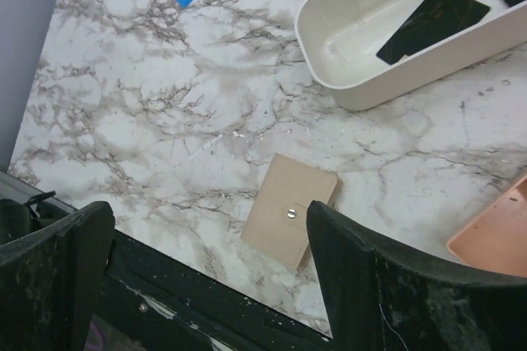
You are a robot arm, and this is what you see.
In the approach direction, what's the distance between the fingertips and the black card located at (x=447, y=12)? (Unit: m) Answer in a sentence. Along the tool axis, the black card located at (x=447, y=12) sits beyond the tool tip by 0.234 m.
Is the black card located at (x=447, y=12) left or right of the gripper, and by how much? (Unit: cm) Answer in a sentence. Measured left/right from the fingertips, the black card located at (x=447, y=12) sits 22.2 cm to the right.
